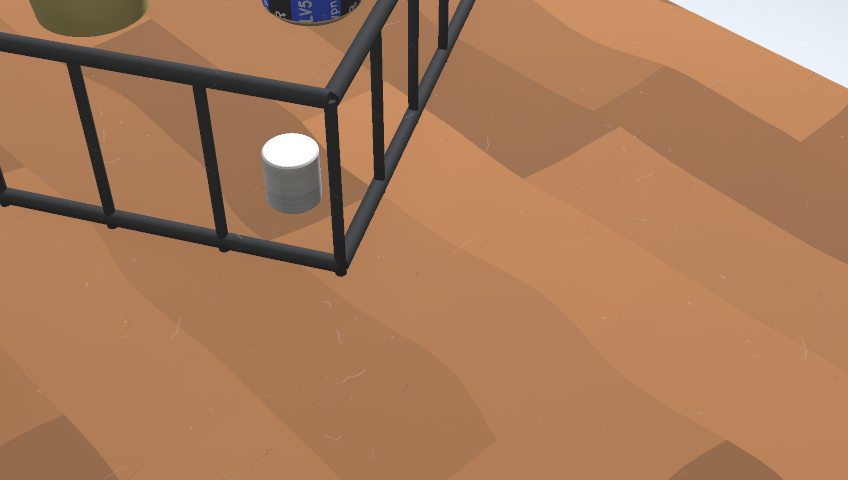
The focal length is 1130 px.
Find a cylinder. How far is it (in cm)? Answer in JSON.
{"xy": [292, 173], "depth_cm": 46.0}
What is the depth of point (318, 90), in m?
0.39
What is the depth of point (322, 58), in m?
0.56
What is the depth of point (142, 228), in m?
0.46
